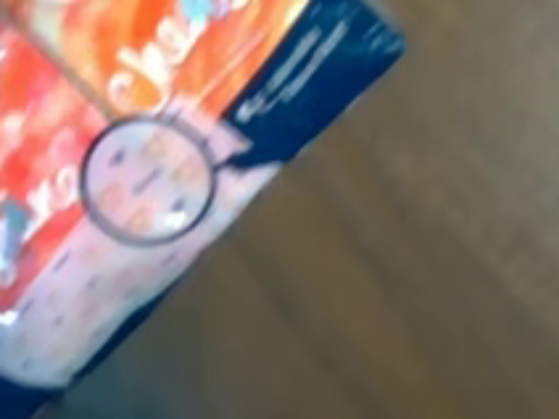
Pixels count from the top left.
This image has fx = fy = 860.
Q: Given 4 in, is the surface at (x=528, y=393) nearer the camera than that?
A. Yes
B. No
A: B. No
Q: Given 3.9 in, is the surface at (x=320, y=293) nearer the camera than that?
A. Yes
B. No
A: B. No
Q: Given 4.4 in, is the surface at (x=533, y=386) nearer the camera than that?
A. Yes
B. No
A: B. No
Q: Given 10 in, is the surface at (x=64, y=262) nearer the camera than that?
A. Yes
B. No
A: A. Yes
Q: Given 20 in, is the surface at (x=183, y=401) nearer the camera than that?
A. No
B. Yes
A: B. Yes
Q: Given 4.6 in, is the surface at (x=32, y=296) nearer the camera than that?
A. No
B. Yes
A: A. No
